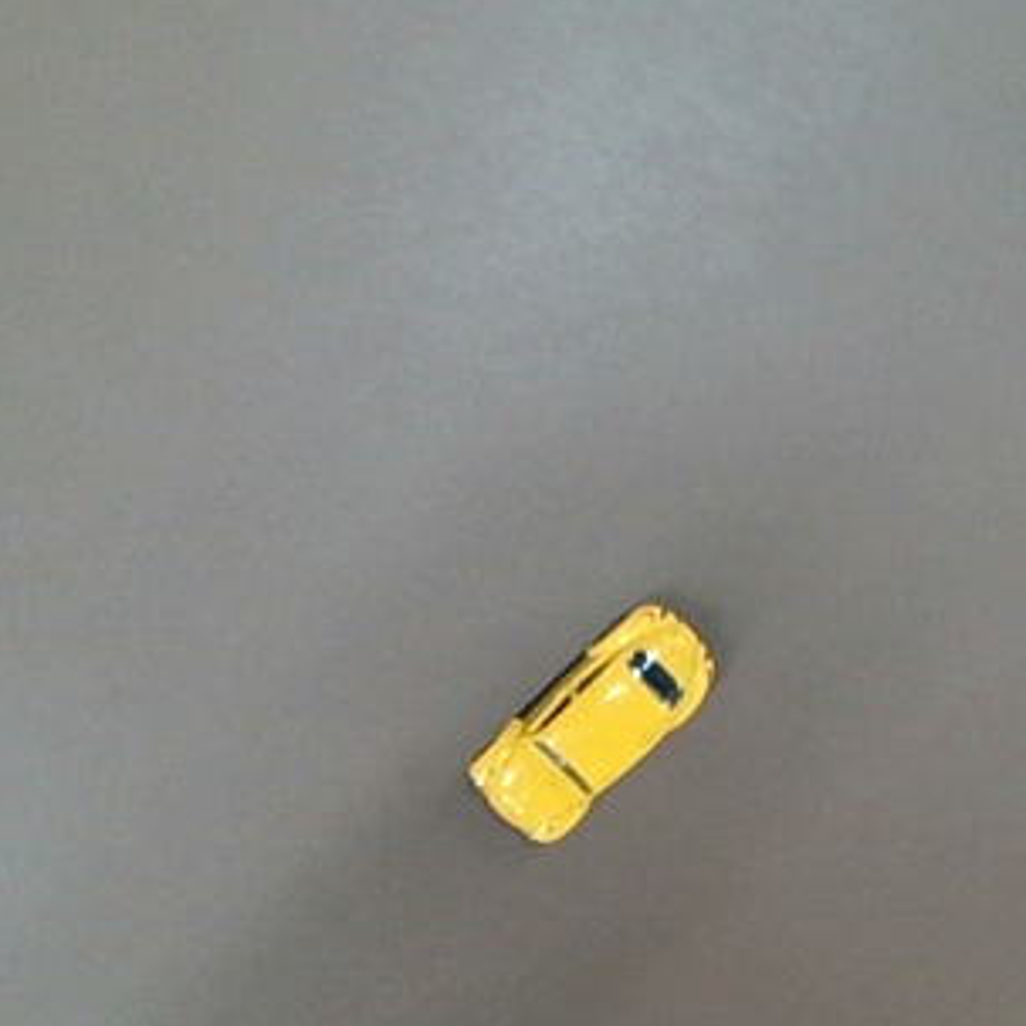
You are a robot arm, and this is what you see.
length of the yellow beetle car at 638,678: 10.5cm
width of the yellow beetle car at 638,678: 4.5cm
